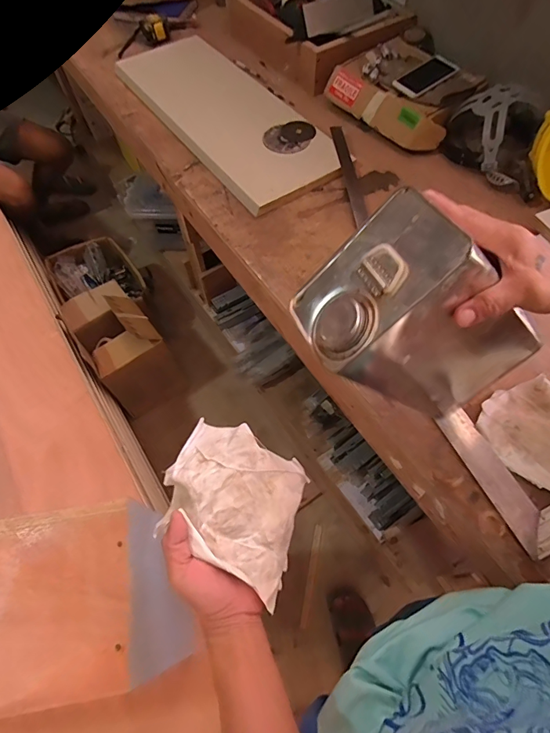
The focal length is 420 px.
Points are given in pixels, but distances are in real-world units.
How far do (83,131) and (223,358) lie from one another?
126.6 centimetres

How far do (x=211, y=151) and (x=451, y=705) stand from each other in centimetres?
92.0

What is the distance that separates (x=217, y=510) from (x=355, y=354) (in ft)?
0.715

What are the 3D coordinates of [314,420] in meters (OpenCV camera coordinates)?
(0.113, 0.153, 1.194)

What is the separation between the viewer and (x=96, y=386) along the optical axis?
47.11 inches

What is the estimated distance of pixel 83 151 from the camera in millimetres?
1853

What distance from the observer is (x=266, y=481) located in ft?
1.540

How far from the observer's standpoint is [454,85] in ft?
2.909

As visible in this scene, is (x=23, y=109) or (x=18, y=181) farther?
(x=23, y=109)

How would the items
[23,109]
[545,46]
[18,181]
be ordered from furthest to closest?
[23,109]
[18,181]
[545,46]

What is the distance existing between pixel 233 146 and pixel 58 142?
3.056ft

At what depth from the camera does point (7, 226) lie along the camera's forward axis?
1280mm

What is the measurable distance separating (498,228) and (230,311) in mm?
975

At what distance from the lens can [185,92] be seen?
0.935 metres

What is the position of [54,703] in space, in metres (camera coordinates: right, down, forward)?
(-0.249, 0.381, 0.474)

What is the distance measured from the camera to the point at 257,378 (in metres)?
1.215

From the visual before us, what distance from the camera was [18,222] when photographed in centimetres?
164.7

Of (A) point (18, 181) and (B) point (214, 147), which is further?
(A) point (18, 181)

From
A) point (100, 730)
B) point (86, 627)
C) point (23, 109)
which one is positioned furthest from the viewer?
point (23, 109)

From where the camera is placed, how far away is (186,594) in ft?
1.308

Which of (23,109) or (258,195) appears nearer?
(258,195)

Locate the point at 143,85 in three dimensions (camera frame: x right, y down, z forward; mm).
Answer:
(-300, -643, 956)

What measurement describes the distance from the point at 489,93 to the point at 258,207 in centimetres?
48.9
